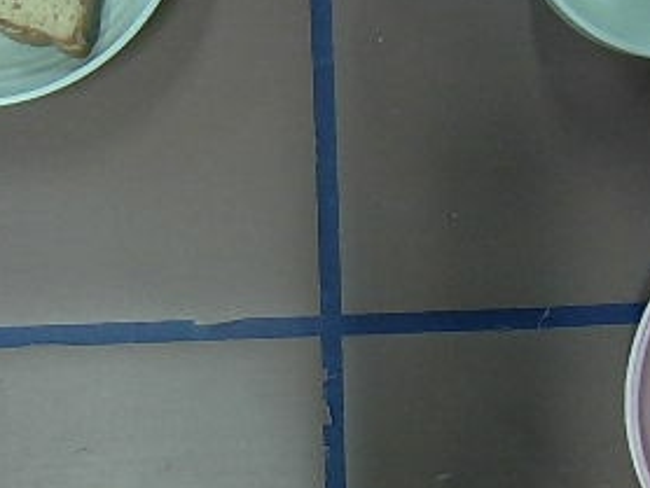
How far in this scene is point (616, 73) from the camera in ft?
1.685

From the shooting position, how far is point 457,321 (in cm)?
50.9

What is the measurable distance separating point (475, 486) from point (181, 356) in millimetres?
153

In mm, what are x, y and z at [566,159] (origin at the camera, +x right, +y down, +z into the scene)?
(112, -39, 512)

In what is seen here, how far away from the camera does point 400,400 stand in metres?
0.508

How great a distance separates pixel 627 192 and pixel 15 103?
28.5 centimetres

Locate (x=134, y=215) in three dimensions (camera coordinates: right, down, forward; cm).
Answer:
(-8.8, -1.3, 50.5)

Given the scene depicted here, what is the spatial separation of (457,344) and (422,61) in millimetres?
132

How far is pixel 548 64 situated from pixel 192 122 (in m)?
0.166

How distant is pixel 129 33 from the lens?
0.484 meters

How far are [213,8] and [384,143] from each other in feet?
0.324

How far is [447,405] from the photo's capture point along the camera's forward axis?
0.508m

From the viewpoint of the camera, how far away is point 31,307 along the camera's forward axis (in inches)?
19.77

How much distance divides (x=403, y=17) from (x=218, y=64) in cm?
8.7

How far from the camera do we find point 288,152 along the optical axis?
508 millimetres

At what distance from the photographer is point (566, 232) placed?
512 millimetres

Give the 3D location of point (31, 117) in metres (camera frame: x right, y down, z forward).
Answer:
(-0.134, -0.057, 0.504)

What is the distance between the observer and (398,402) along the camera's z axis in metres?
0.508
